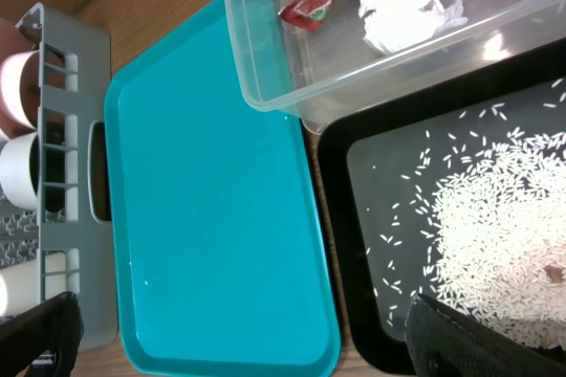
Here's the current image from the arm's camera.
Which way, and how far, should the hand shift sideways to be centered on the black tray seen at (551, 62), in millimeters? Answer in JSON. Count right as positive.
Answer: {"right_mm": 186}
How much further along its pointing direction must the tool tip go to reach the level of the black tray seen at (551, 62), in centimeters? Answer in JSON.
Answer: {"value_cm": 14.6}
